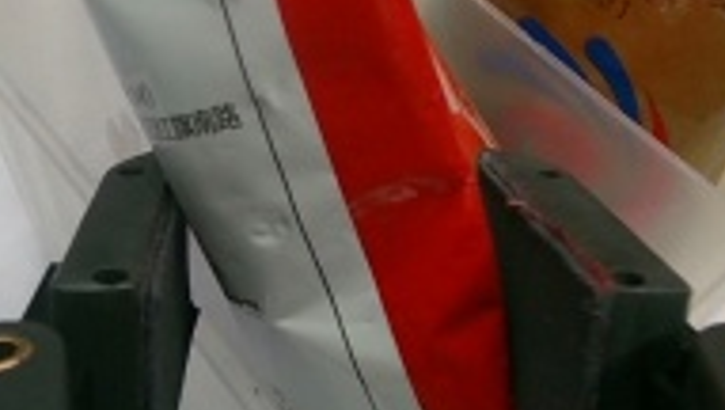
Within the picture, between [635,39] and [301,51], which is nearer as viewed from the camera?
[301,51]

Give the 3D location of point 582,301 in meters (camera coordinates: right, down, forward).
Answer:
(0.020, 0.009, 0.078)

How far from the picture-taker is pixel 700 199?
0.179 metres

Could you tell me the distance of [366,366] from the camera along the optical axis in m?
0.087

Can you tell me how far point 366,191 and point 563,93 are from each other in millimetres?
118

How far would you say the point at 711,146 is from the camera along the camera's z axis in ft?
0.606

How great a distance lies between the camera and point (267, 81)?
0.256 feet

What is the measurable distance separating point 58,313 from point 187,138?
0.023m

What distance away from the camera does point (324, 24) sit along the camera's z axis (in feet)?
0.248

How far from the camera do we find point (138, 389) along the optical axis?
0.073m

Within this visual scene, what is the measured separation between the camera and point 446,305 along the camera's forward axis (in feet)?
0.281

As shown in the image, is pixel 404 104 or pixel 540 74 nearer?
pixel 404 104

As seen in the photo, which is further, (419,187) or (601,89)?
(601,89)

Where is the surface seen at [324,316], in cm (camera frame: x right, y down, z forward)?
(-0.4, 1.2, 8.6)

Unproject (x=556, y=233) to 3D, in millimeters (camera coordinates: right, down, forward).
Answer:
(19, 3, 85)

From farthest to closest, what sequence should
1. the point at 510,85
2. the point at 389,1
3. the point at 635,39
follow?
1. the point at 510,85
2. the point at 635,39
3. the point at 389,1

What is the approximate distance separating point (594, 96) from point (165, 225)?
12.4 centimetres

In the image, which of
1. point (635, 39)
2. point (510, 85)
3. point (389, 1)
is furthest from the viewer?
point (510, 85)

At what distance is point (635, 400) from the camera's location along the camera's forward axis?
0.079 m

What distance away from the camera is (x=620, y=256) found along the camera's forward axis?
0.082 metres

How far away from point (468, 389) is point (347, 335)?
0.54 inches
